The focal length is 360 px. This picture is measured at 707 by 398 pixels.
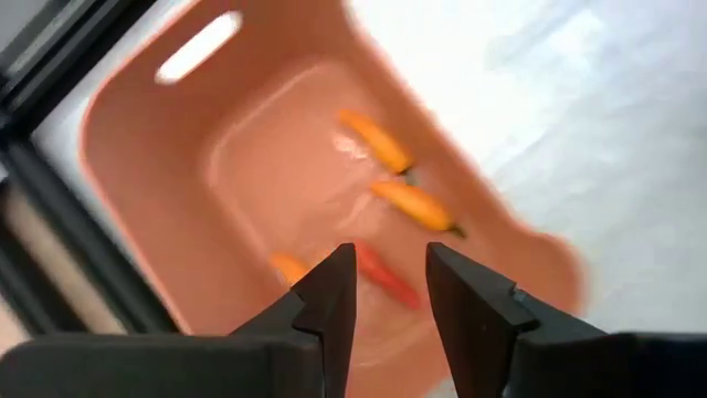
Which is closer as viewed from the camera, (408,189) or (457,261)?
(457,261)

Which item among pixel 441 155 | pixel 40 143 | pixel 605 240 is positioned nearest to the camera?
pixel 441 155

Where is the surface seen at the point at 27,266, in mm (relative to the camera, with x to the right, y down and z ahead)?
(-229, 44, 247)

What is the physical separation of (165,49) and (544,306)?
184 millimetres

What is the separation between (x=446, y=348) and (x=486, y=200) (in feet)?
0.316

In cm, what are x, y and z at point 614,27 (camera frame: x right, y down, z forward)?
(15.1, -10.3, 20.8)

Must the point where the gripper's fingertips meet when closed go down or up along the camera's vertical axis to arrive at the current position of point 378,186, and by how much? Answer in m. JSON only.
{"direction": "up", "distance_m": 0.029}

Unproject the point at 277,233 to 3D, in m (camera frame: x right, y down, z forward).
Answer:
(-0.049, 0.019, 0.226)

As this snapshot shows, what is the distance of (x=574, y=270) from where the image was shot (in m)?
0.129

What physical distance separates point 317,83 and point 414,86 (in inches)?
2.41

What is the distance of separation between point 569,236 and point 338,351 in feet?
0.589

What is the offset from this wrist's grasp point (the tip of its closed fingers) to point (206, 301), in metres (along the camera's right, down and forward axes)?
(-0.081, 0.027, 0.058)

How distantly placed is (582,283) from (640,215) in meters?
0.108

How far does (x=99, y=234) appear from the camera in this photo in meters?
0.239

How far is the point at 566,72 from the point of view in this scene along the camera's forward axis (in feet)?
0.688

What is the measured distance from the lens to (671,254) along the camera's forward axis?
196 mm

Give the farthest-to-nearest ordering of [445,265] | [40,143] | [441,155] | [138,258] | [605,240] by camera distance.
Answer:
[40,143] → [605,240] → [441,155] → [138,258] → [445,265]

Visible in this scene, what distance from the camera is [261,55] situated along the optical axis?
0.204 m

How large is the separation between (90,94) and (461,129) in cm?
25.9

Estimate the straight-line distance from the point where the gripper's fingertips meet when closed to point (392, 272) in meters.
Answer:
0.107

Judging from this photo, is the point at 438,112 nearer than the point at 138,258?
No

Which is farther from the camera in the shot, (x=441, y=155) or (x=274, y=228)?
(x=274, y=228)

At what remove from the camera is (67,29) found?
245 mm

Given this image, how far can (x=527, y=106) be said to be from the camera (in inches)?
8.34

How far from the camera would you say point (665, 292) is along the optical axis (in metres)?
0.195

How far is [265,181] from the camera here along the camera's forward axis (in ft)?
0.750

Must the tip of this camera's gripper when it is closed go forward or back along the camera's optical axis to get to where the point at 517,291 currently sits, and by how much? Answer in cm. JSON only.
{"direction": "back", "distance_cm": 3.6}
